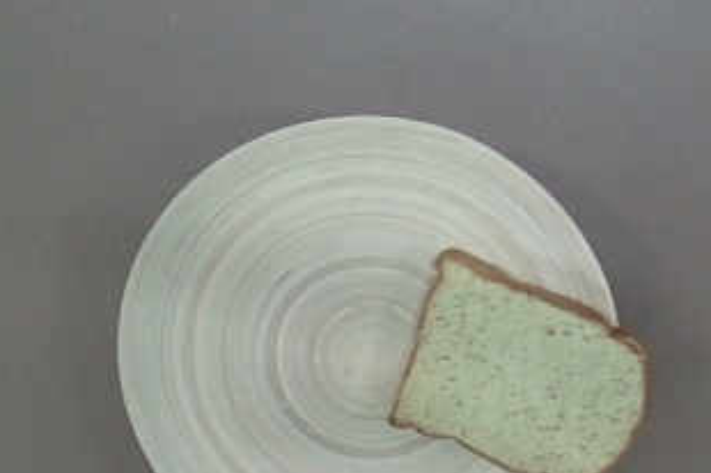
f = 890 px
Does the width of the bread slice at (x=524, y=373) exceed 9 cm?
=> Yes.
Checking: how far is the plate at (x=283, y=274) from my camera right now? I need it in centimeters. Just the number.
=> 53.9
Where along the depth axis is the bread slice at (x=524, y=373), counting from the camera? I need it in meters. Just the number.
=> 0.521
